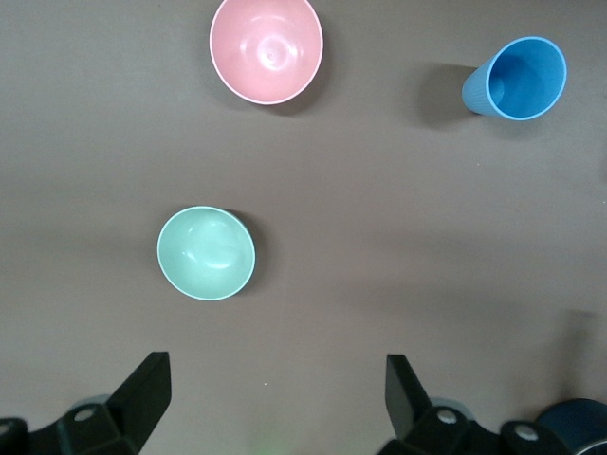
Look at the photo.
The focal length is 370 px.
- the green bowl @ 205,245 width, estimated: 14 cm
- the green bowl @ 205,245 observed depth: 55 cm
